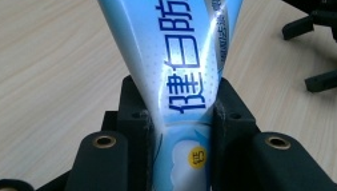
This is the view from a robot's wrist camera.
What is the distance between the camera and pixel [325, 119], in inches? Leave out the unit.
13.9
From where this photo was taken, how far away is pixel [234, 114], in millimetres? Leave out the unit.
81
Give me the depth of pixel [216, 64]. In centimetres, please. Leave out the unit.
8.8
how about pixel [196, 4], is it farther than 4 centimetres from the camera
Yes
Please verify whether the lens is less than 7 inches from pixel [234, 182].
Yes
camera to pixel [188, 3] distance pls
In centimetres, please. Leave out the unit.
8.8
